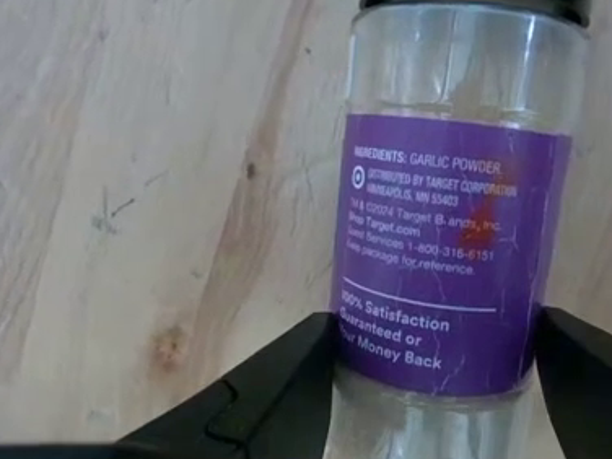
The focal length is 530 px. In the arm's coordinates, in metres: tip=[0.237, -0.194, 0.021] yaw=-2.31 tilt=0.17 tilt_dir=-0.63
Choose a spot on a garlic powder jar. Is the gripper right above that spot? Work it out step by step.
Garlic powder jar: pixel (458, 204)
Where the gripper would land: (430, 326)
Offset right in the image ≈ 0.004 m
Offset up in the image ≈ 0.027 m
Image right, in the arm's axes = (cos(yaw), sin(yaw)) = (cos(-2.31), sin(-2.31)) = (-0.674, -0.739)
Image up, in the arm's axes = (-sin(yaw), cos(yaw)) = (0.739, -0.674)
Move = offset right × image right + offset up × image up = 0.004 × (-0.674, -0.739) + 0.027 × (0.739, -0.674) = (0.017, -0.021) m
New position = tip + move = (0.237, -0.194) + (0.017, -0.021) = (0.254, -0.215) m
Length of the move = √(0.017² + (-0.021)²) = 0.027 m
Lined up (within 0.02 m)? 0.027 ≥ 0.02, so no
